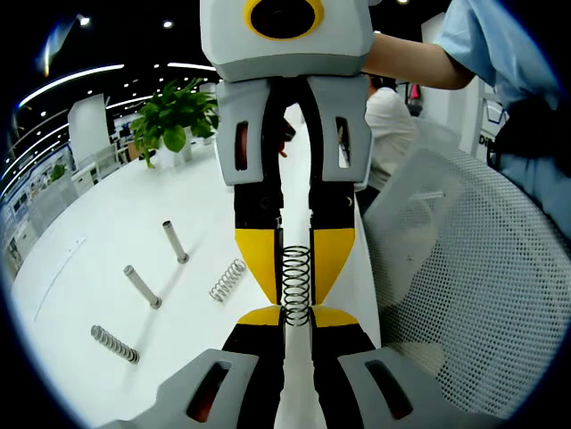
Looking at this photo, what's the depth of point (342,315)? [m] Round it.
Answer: The camera is 0.09 metres from point (342,315).
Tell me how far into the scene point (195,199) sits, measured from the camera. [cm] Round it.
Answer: Its depth is about 35 centimetres.
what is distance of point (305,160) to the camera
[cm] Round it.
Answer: Roughly 53 centimetres.
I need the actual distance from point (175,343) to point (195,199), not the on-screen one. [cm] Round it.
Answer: Roughly 29 centimetres.
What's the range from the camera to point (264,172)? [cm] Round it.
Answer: I'd estimate 9 centimetres.
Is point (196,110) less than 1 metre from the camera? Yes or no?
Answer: yes
